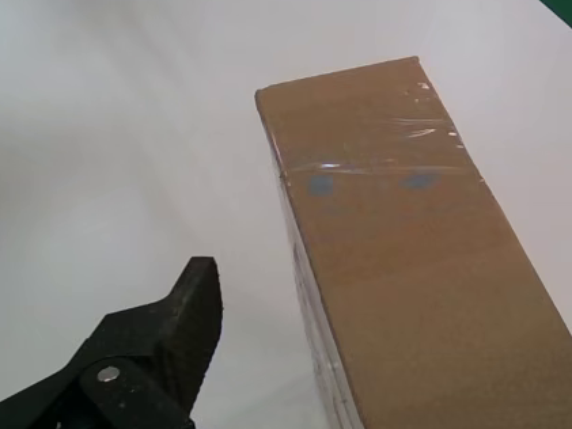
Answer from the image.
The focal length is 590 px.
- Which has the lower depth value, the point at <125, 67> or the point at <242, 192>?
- Going with the point at <242, 192>.
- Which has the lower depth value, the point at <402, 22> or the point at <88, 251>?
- Going with the point at <88, 251>.
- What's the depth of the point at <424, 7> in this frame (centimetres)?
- Looks like 57.5 centimeters.
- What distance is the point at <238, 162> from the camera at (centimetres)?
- Its depth is about 50.8 centimeters.
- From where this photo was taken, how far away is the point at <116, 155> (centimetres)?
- That's 53.3 centimeters.
